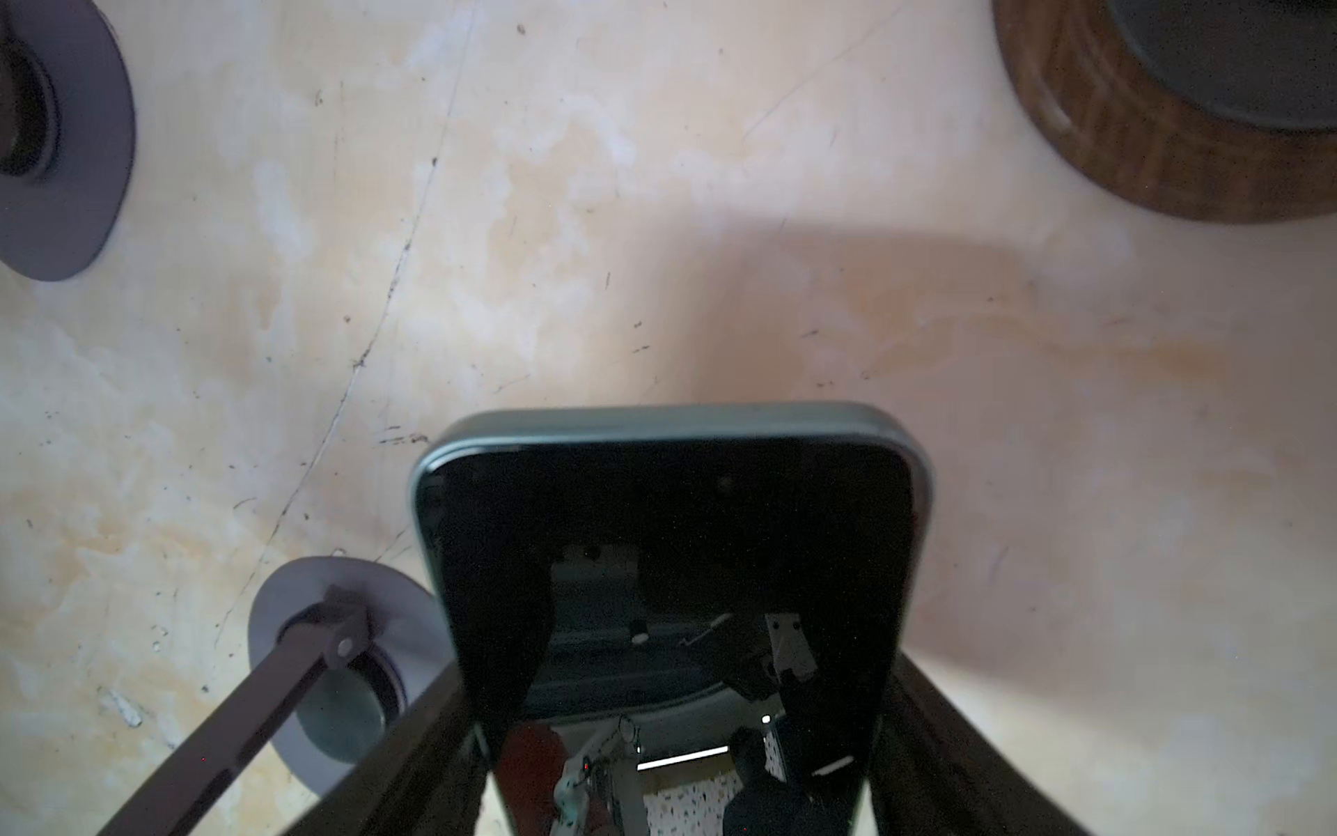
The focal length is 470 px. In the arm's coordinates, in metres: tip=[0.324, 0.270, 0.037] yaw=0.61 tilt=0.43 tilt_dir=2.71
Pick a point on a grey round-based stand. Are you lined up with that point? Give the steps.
Grey round-based stand: pixel (411, 651)
Going straight down, the gripper lands at: (672, 675)
Gap right in the picture ~ -0.085 m
Gap up in the picture ~ -0.020 m, ignoring height (the point only appears above the landing spot because of the viewpoint)
Picture right, in the arm's axes = (cos(yaw), sin(yaw)) = (cos(0.61), sin(0.61)) = (0.820, 0.573)
Picture up, in the arm's axes = (-sin(yaw), cos(yaw)) = (-0.573, 0.820)
Move = gap right * picture right + gap up * picture up = -0.085 * (0.820, 0.573) + (-0.020) * (-0.573, 0.820) = (-0.058, -0.065) m
Target = tip + move = (0.324, 0.270) + (-0.058, -0.065) = (0.266, 0.205) m
Length of the move = sqrt((-0.058)**2 + (-0.065)**2) = 0.087 m
Lined up (within 0.02 m)? 0.087 >= 0.02, so no
